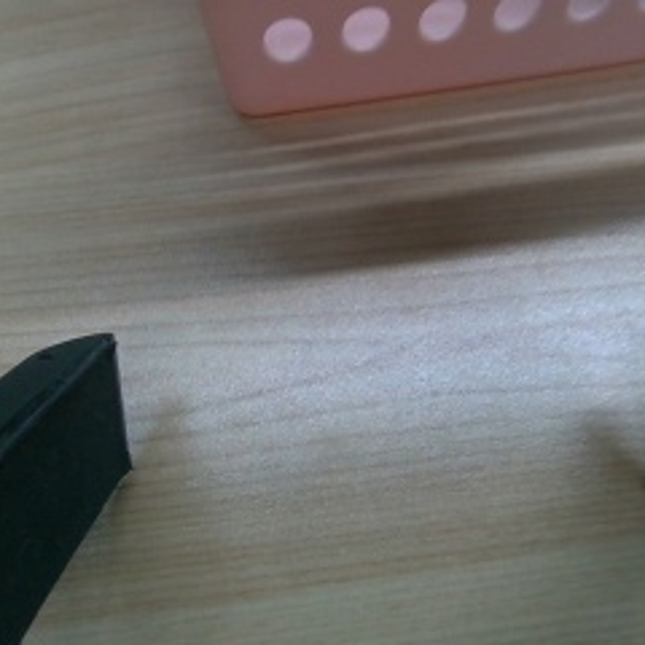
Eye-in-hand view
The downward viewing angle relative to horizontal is 67°.
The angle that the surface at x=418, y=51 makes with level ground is 85°.
